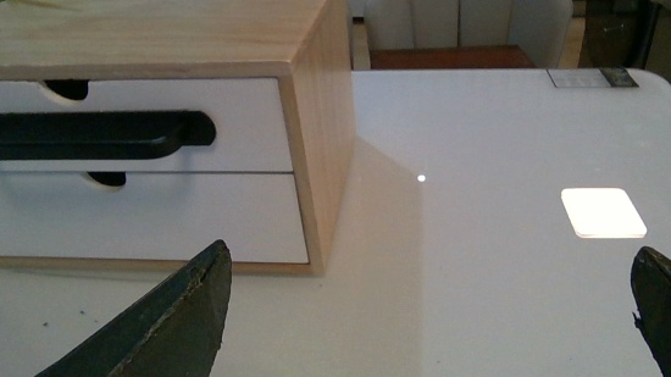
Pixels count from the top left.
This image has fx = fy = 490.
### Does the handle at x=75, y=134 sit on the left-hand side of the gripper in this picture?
Yes.

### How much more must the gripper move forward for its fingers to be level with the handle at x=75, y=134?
Around 22.9 centimetres forward.

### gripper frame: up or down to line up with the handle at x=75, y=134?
The gripper should go down.

